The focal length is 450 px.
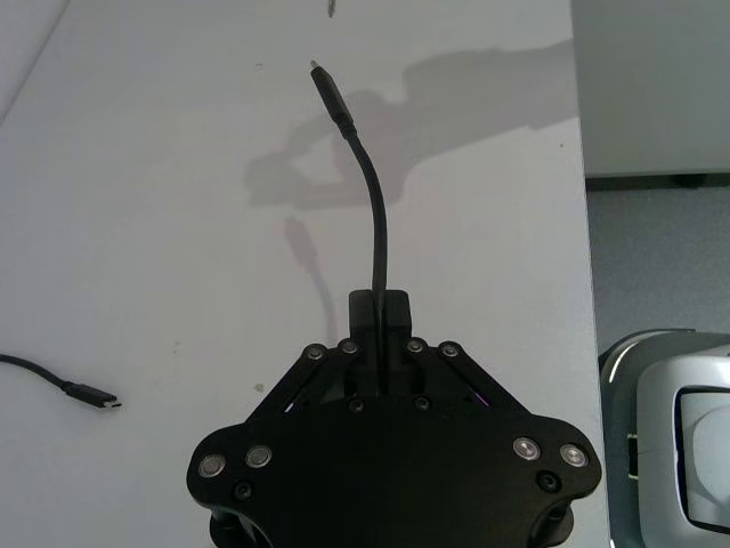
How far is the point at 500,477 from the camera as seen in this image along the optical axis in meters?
0.097

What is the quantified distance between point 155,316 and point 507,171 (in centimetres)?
23.4

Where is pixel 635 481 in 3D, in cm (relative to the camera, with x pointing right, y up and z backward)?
(45.2, -34.1, -73.8)

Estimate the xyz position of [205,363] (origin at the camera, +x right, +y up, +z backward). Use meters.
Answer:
(-0.088, -0.049, -0.249)

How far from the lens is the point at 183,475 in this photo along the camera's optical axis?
224mm

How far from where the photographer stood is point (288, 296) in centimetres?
26.2

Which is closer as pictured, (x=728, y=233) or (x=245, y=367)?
(x=245, y=367)

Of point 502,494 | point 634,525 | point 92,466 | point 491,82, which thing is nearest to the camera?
point 502,494

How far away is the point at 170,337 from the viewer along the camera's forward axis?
10.12 inches

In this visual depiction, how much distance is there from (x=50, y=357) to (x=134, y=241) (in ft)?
0.274

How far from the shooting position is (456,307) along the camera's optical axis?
0.253 meters

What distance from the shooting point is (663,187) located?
3.994ft

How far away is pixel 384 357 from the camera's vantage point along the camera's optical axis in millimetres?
155

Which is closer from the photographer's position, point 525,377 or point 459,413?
point 459,413

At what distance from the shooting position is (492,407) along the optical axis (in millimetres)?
136

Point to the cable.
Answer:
(376, 218)

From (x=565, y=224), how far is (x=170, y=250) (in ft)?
0.801

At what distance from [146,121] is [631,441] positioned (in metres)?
0.862
